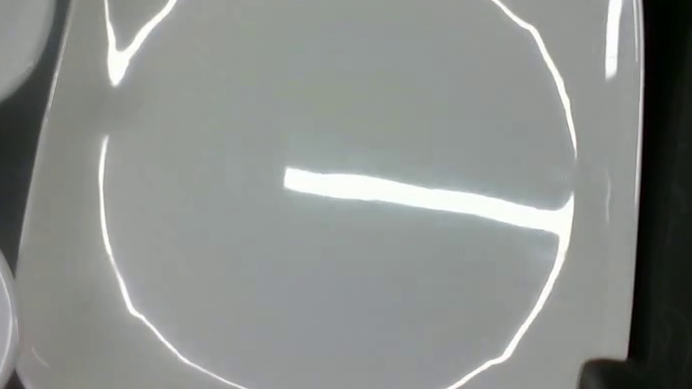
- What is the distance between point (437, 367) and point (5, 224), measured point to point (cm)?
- 18.3 cm
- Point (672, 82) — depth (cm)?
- 37.7 cm
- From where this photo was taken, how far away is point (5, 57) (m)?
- 0.377 m
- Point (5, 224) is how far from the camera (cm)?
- 36.8 cm
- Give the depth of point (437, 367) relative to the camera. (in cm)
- 35.6 cm
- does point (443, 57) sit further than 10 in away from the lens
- Yep
